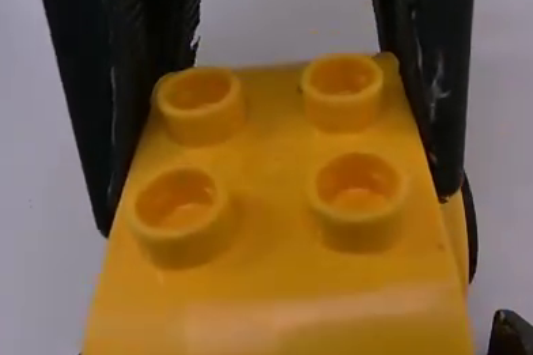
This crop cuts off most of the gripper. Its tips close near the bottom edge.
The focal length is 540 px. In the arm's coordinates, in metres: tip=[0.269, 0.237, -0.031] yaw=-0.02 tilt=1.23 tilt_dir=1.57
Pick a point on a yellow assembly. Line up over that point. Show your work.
Yellow assembly: at (276, 306)
Where the gripper would land: (323, 344)
Gap right in the picture: about -0.003 m
Gap up in the picture: about -0.015 m (as if seen from straight overhead; perspective puts the point's pixel above the landing spot)
Picture right, in the arm's axes = (cos(yaw), sin(yaw)) = (cos(-0.02), sin(-0.02)) = (1.000, -0.020)
Picture up, in the arm's axes = (-sin(yaw), cos(yaw)) = (0.020, 1.000)
Move = gap right * picture right + gap up * picture up = -0.003 * (1.000, -0.020) + (-0.015) * (0.020, 1.000) = (-0.003, -0.015) m
Goal = tip + move = (0.269, 0.237) + (-0.003, -0.015) = (0.266, 0.222) m
Distance to move = sqrt((-0.003)^2 + (-0.015)^2) = 0.015 m
Lined up already (within 0.02 m)? 0.015 < 0.02, so yes
